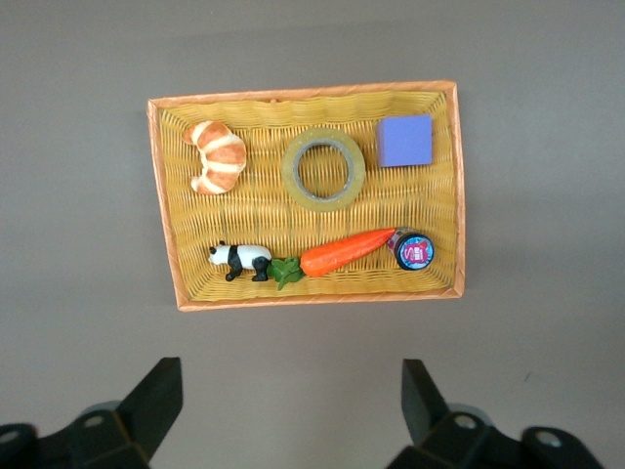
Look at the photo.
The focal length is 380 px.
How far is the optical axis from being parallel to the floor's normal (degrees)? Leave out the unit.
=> 8
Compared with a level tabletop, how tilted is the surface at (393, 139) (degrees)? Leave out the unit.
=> 2
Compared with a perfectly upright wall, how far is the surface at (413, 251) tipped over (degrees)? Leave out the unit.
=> 85
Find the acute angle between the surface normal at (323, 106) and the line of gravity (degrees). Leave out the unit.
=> 65
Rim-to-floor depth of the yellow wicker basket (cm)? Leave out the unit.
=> 6.4
